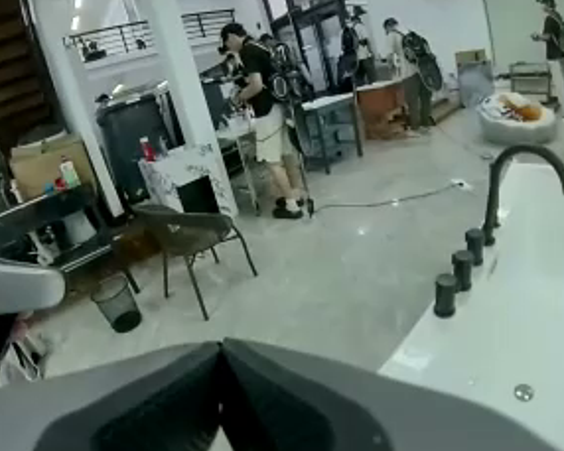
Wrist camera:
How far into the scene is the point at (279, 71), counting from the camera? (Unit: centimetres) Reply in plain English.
The point at (279, 71) appears at a camera distance of 211.9 centimetres.
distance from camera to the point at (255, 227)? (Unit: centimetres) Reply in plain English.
In this image, the depth of the point at (255, 227) is roughly 246.8 centimetres.
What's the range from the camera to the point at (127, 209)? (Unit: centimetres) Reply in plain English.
From where the picture was taken, the point at (127, 209) is about 240.4 centimetres away.
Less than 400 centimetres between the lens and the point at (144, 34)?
no
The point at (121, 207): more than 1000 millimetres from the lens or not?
yes
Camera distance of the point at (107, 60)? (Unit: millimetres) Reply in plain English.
The camera is separated from the point at (107, 60) by 6180 millimetres.
